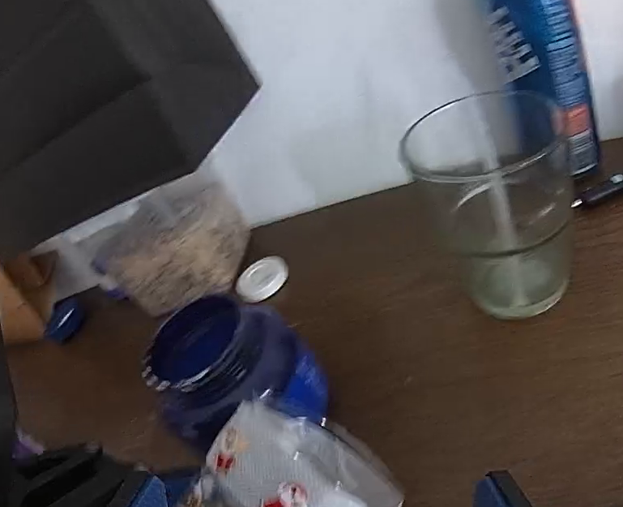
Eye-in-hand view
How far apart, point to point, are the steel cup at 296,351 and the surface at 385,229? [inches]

There isn't a steel cup in this view.

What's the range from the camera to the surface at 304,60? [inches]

14.6 inches

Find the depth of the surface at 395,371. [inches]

10.9 inches

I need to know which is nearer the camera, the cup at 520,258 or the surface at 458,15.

the cup at 520,258

